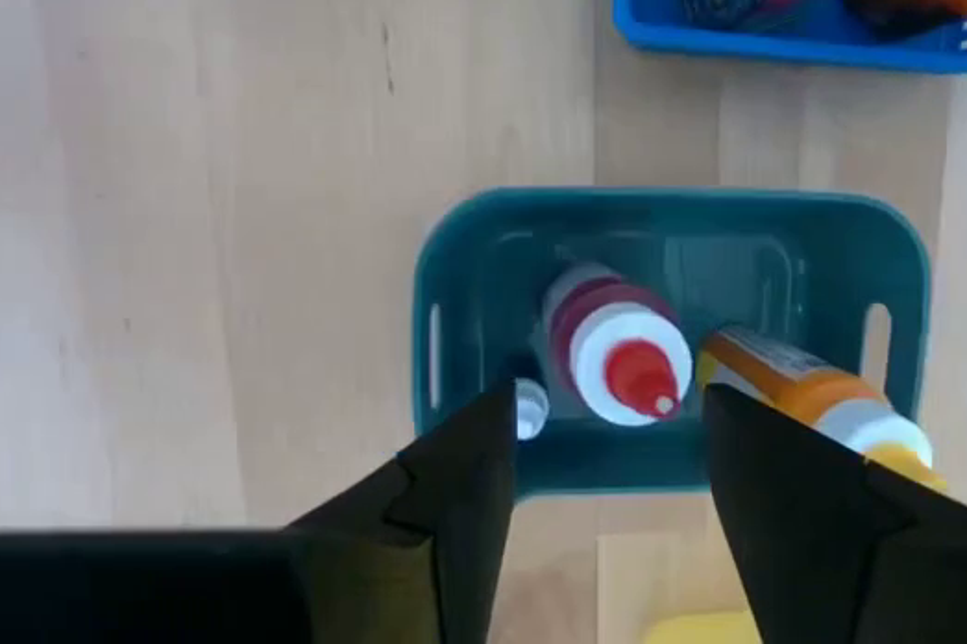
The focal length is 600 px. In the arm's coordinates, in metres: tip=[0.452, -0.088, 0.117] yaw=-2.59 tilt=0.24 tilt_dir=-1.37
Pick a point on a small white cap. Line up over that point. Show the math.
Small white cap: at (531, 393)
Spot straight below the gripper: (598, 375)
Error right in the picture: about -0.013 m
Error up in the picture: about -0.023 m
Picture right, in the arm's axes = (cos(yaw), sin(yaw)) = (cos(-2.59), sin(-2.59)) = (-0.852, -0.524)
Picture up, in the arm's axes = (-sin(yaw), cos(yaw)) = (0.524, -0.852)
Move = error right * picture right + error up * picture up = -0.013 * (-0.852, -0.524) + (-0.023) * (0.524, -0.852) = (-0.001, 0.026) m
Target = tip + move = (0.452, -0.088) + (-0.001, 0.026) = (0.451, -0.062) m
Distance to move = sqrt((-0.001)^2 + 0.026^2) = 0.026 m
Lined up before the move (within 0.02 m)? 0.026 >= 0.02, so no
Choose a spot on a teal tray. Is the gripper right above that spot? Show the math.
Teal tray: at (773, 261)
Spot straight below the gripper: (598, 375)
Error right in the picture: about 0.084 m
Error up in the picture: about 0.019 m
Picture right, in the arm's axes = (cos(yaw), sin(yaw)) = (cos(-2.59), sin(-2.59)) = (-0.852, -0.524)
Picture up, in the arm's axes = (-sin(yaw), cos(yaw)) = (0.524, -0.852)
Move = error right * picture right + error up * picture up = 0.084 * (-0.852, -0.524) + 0.019 * (0.524, -0.852) = (-0.062, -0.060) m
Target = tip + move = (0.452, -0.088) + (-0.062, -0.060) = (0.390, -0.148) m
Distance to move = sqrt((-0.062)^2 + (-0.060)^2) = 0.086 m
Lined up (within 0.02 m)? 0.086 >= 0.02, so no
